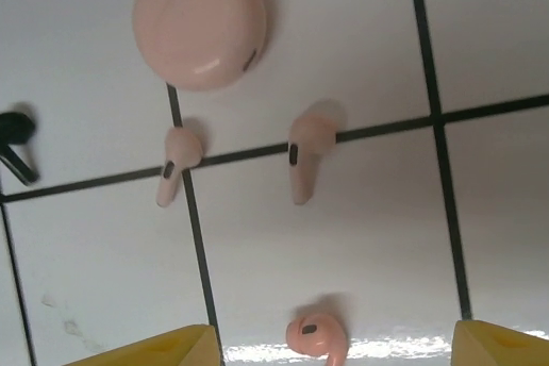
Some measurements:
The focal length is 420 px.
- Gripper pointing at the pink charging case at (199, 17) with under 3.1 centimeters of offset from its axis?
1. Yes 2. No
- 2
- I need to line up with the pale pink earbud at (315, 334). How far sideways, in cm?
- left 0.6 centimeters
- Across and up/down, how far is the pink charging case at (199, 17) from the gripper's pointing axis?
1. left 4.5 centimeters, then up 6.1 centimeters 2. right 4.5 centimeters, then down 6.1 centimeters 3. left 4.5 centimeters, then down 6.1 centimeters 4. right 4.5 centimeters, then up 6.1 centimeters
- 1
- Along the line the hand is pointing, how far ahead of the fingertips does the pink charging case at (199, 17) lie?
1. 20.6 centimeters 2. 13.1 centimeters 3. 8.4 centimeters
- 3
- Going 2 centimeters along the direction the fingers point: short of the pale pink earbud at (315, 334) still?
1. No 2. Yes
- 2
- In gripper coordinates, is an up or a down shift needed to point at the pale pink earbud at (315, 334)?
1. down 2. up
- 1
